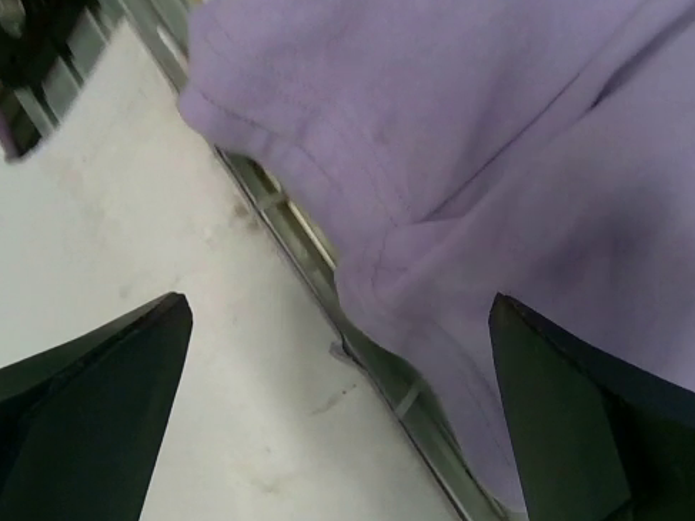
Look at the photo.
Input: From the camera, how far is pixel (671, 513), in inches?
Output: Roughly 2.5 inches from the viewpoint.
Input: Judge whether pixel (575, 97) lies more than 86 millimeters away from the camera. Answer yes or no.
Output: Yes
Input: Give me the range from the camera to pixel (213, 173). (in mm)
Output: Estimated at 222 millimeters.
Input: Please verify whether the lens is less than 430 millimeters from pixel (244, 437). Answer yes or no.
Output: Yes
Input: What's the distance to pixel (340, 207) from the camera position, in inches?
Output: 7.9 inches or so.
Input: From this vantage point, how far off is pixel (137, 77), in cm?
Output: Estimated at 22.8 centimeters.
